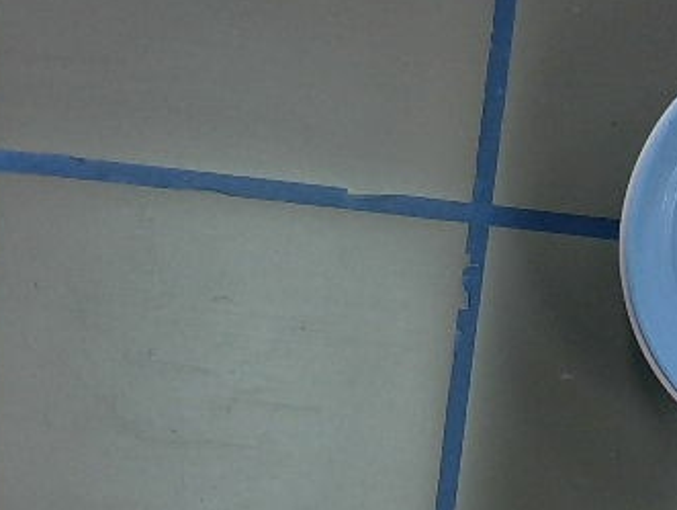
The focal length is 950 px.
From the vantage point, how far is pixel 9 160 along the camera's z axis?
18.98 inches

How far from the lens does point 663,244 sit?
1.401 ft

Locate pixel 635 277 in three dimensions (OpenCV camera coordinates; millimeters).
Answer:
(134, 10, 416)

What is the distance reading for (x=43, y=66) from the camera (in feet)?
1.557

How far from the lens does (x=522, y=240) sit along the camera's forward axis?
0.451m

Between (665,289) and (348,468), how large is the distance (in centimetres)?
17.9

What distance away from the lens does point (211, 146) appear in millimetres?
467

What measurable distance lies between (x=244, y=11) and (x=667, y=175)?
0.690ft

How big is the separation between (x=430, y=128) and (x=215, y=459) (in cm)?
19.6

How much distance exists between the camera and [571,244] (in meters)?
0.448

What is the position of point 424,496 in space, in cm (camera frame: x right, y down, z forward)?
(4.3, 12.2, 47.2)

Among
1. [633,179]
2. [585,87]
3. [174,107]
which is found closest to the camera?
[633,179]

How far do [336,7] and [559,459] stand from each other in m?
0.243

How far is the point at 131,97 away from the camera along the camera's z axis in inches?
18.51

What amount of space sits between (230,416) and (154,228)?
99 millimetres

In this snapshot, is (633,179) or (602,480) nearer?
(633,179)

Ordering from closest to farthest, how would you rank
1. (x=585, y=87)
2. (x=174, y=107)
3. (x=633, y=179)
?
(x=633, y=179)
(x=585, y=87)
(x=174, y=107)

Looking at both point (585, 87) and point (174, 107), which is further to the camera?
point (174, 107)

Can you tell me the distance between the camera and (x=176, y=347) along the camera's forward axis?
0.480 m

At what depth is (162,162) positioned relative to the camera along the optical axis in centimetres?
47.2

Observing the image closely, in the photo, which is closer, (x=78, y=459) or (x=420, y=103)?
(x=420, y=103)

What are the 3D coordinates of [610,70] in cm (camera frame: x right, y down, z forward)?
(12.7, -8.7, 43.6)

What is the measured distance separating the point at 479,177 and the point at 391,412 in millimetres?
124
